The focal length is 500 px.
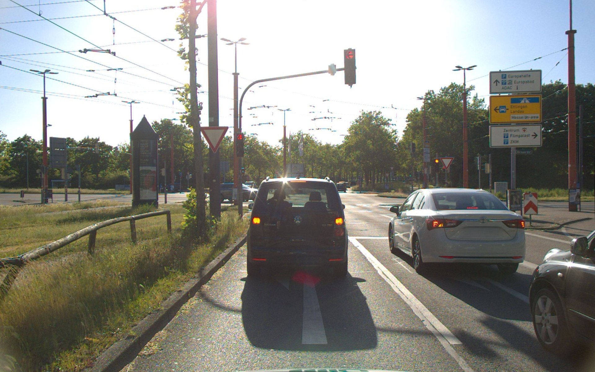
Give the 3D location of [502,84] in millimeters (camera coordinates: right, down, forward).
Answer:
(8955, -4180, 22373)

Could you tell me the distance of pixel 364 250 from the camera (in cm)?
1176

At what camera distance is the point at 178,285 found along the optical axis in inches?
271

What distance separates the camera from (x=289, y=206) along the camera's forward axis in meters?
9.65

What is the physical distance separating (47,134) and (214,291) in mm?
49697

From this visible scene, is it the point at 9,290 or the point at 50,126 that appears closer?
the point at 9,290

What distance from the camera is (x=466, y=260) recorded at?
813 centimetres

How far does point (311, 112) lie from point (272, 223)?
29.9 meters

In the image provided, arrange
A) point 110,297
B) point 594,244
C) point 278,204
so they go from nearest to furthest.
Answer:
point 594,244 → point 110,297 → point 278,204

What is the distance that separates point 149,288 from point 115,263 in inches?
55.1

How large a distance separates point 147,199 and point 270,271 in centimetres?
2300

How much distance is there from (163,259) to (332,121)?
95.2ft

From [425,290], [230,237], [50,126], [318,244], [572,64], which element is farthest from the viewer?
[50,126]

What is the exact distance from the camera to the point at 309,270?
8637 millimetres

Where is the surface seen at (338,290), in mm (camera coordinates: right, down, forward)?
(530, 1509, 7400)

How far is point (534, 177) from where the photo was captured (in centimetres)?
6895

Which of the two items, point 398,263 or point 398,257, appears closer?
point 398,263

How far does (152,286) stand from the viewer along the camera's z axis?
6758 millimetres

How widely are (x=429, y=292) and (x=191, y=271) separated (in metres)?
3.65

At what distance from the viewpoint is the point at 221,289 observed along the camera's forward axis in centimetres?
747

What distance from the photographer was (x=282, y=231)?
790 cm

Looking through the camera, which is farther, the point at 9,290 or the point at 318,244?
the point at 318,244

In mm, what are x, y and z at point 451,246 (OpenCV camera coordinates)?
(2433, 991, 8154)
